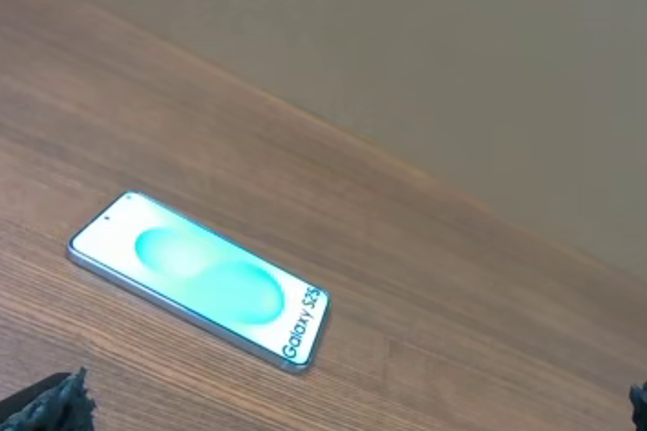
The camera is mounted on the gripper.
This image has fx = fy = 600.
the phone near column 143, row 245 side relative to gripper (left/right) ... Left
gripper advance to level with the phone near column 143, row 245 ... 0.224 m
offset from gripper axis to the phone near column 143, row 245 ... 0.135 m left / 0.102 m down
